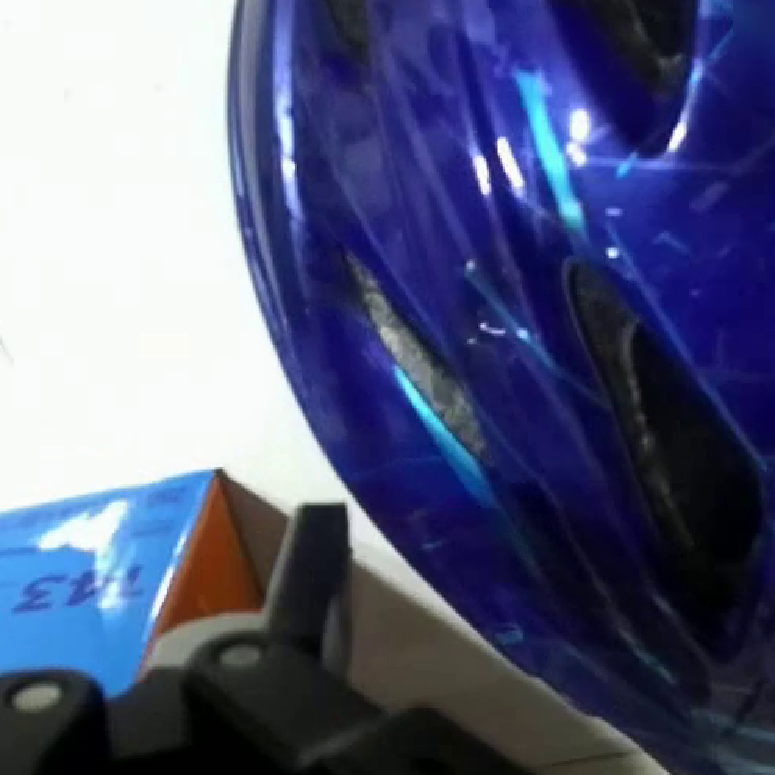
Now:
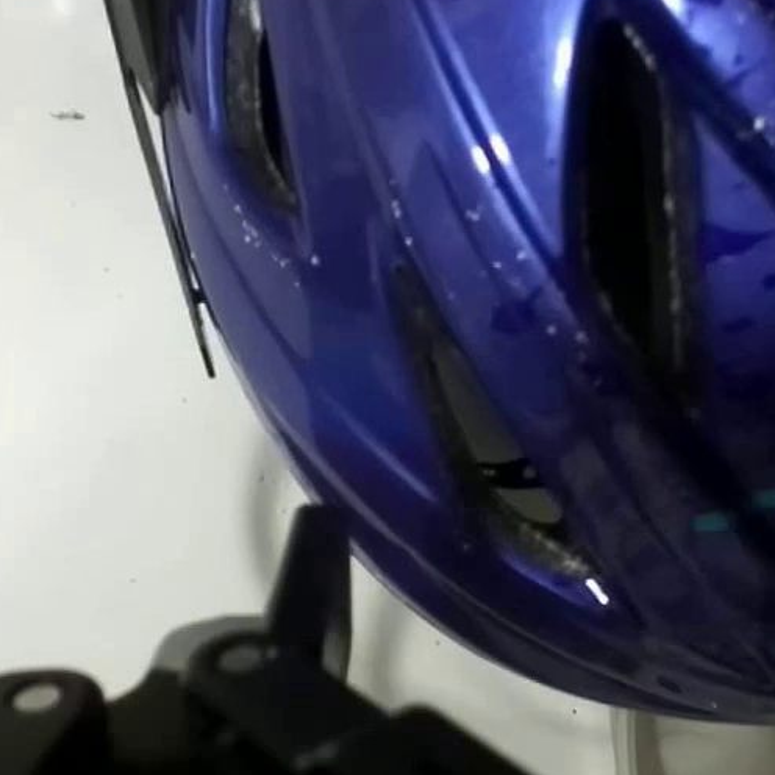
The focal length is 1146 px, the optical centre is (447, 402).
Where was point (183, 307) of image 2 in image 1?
hidden
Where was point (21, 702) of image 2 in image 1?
on the gripper
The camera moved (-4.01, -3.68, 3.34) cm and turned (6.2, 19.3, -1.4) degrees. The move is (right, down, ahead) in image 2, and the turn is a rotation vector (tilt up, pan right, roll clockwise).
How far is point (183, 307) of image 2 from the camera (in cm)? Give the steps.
Same point in image 1: hidden, so can't triangulate
Depth by eye: about 29.7 cm
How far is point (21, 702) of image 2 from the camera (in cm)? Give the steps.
Same point in image 1: it moves with the camera, so can't triangulate
Depth by eye: about 10.5 cm
